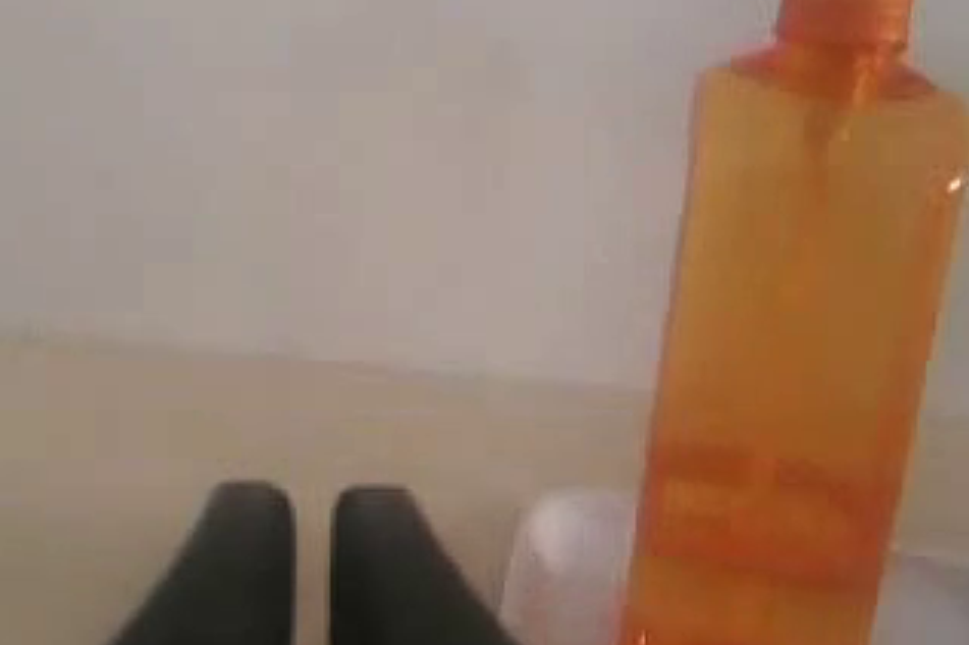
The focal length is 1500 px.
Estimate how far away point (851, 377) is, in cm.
41.3
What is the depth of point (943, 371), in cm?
68.7
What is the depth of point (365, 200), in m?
0.666
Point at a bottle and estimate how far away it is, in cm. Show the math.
Location: (832, 151)
Endpoints: (679, 245), (943, 275)
Apparent span = √((943 − 679)² + (275 − 245)²) = 266 px
Physical span ≈ 6.9 cm
Distance from the camera = focal length × physical span / apparent span = 1500 × 6.9 / 266 = 38.9 cm
